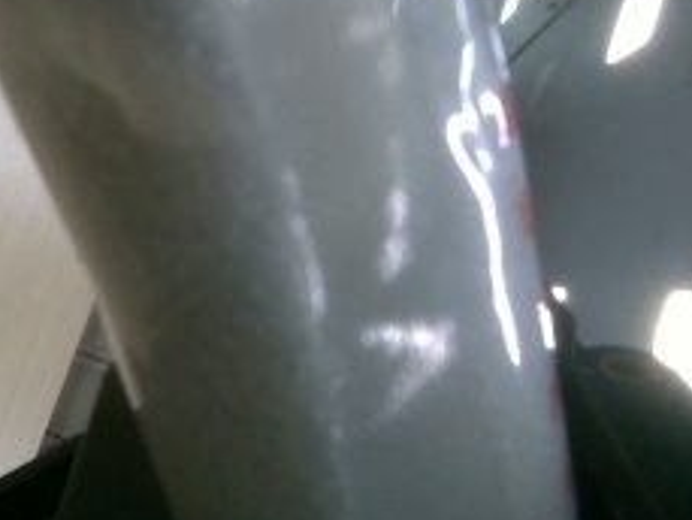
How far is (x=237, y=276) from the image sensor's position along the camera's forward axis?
0.197ft

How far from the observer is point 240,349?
6.1 centimetres

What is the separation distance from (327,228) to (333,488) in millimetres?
24

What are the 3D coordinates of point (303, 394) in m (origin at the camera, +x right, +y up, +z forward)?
(-0.004, -0.012, 0.062)

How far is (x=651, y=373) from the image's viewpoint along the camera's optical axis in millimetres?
79

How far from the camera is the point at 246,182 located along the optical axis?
0.192ft

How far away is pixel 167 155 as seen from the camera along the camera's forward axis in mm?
58

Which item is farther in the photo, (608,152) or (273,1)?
(608,152)

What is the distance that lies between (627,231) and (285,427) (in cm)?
332.8

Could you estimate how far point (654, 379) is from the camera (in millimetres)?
78

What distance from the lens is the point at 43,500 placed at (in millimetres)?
71

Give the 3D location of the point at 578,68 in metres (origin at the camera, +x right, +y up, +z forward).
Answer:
(1.145, 0.955, 3.297)

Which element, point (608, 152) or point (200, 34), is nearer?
point (200, 34)

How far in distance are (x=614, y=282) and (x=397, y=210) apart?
3327 millimetres

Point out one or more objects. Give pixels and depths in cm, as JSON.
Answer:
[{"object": "bag", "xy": [318, 234], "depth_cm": 6.1}]

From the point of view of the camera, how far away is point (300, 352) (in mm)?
61

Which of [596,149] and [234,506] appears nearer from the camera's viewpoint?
[234,506]
